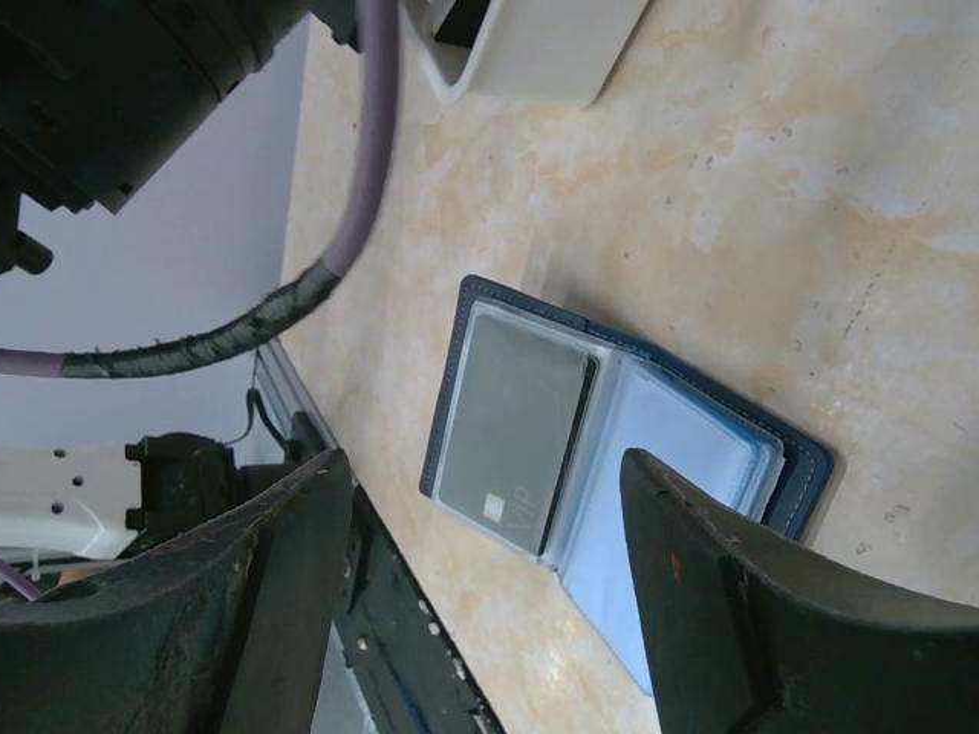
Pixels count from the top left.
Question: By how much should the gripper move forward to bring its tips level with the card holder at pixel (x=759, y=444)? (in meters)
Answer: 0.020 m

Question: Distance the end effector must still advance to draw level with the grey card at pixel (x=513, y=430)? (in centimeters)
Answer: 6.9 cm

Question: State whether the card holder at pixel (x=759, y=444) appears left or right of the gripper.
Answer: right

